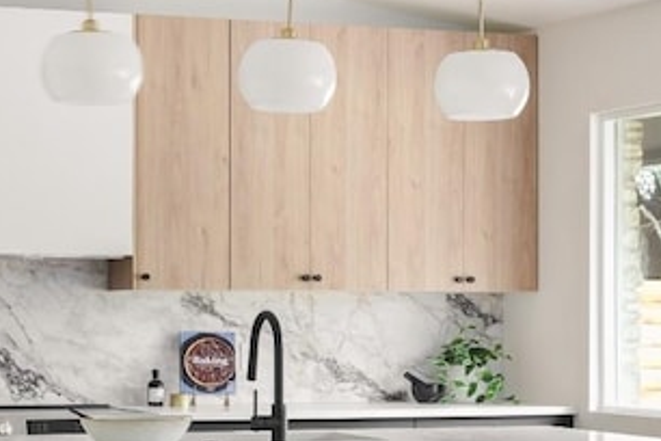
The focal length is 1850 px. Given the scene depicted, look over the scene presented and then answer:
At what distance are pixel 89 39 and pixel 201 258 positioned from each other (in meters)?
2.72

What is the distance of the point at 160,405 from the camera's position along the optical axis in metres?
7.22

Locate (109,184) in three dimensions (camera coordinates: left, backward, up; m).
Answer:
(0.84, -6.99, 0.14)

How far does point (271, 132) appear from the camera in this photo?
7.29 m

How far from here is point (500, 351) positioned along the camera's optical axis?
26.2 feet

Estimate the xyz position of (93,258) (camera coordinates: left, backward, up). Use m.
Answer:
(0.93, -7.23, -0.15)

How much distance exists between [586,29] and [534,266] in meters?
1.01

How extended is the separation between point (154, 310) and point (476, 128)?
4.97 feet

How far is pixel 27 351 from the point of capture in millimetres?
7233

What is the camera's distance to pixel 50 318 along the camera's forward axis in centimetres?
728

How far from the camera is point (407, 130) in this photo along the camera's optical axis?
752 centimetres

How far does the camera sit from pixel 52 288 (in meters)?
7.30

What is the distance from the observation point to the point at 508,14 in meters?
7.58

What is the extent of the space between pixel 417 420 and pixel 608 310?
897mm

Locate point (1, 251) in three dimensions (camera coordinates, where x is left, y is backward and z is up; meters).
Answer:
(1.23, -6.86, -0.12)

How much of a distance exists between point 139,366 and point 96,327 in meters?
0.24

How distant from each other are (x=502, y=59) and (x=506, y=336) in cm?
353

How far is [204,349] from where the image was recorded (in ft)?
24.5
